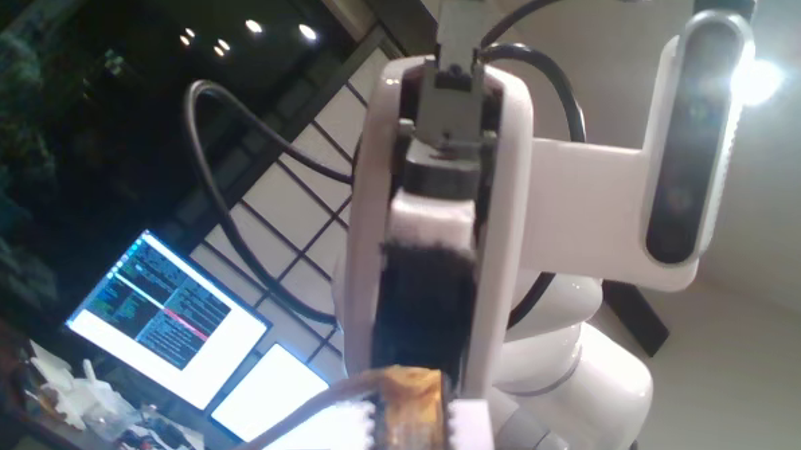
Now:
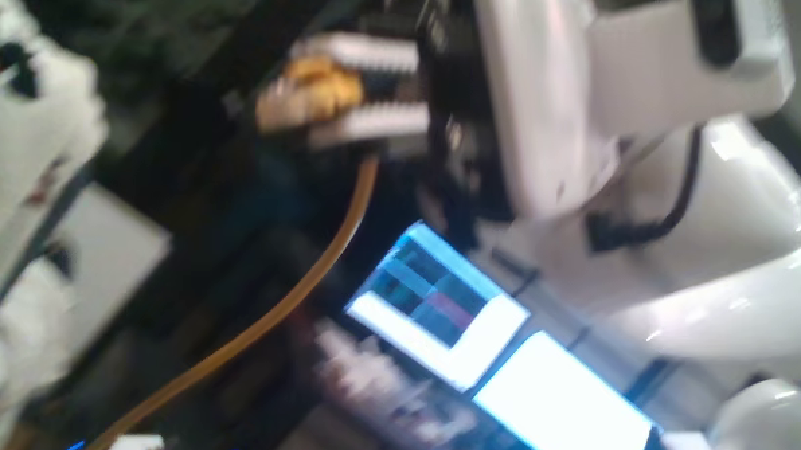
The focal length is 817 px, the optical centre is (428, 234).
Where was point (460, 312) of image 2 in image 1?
[194, 328]
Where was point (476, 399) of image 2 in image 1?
[212, 417]
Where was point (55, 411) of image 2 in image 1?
out of view
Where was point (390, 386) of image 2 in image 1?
[113, 411]
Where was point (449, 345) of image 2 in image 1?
[182, 363]
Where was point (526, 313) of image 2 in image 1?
[265, 326]
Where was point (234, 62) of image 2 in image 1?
out of view
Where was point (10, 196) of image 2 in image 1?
out of view
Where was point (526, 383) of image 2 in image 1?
[264, 398]
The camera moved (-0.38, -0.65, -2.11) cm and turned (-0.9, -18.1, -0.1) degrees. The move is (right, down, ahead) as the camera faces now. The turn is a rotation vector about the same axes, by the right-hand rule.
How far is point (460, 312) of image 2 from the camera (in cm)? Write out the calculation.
Match in image 1: (194, 328)
Lens distortion: small
Corrected for the turn = (194, 328) rotated by (0.9, 18.1, 0.1) degrees = (458, 311)
Shift in x = 458 - 460 = -2 px, too small to triangulate
Depth by eye: about 279.5 cm
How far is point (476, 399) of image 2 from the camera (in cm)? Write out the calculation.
Match in image 1: (212, 417)
Lens distortion: small
Corrected for the turn = (212, 417) rotated by (0.9, 18.1, 0.1) degrees = (475, 398)
Shift in x = 475 - 476 = -1 px, too small to triangulate
Depth by eye: about 288.1 cm
